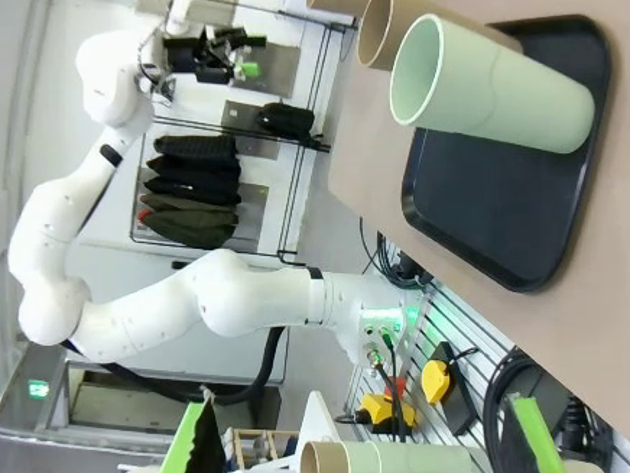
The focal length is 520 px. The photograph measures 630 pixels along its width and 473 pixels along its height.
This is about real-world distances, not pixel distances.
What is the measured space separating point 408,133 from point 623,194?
0.44 meters

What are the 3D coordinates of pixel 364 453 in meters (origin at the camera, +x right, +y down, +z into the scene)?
(0.066, 0.297, 0.678)

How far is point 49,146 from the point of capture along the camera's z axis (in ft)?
13.55

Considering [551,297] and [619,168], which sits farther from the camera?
[551,297]

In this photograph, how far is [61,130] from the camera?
4.12 meters

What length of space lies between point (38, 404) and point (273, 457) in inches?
96.72

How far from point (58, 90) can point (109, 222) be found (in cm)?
123.4

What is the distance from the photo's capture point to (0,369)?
4166mm

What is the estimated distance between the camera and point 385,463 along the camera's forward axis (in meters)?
0.67

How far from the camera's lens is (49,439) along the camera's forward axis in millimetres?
3538

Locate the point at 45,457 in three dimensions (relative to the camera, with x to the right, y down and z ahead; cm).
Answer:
(-209.5, 165.7, 341.8)

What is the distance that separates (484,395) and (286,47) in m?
3.98

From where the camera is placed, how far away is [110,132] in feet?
2.93

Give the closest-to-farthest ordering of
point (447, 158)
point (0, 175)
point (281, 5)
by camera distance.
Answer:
point (447, 158) < point (0, 175) < point (281, 5)

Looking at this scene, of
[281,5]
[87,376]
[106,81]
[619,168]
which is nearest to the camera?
[619,168]

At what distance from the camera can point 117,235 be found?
434.2 centimetres

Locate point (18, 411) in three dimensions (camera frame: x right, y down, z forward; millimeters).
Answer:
(-2682, 1518, 4005)

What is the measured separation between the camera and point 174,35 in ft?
2.72

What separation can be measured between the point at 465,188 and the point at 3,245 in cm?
434.3

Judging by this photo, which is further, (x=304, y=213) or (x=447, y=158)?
(x=304, y=213)

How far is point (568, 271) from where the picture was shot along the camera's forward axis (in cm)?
40.9

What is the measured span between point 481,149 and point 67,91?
14.190 ft

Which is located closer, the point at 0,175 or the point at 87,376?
the point at 0,175
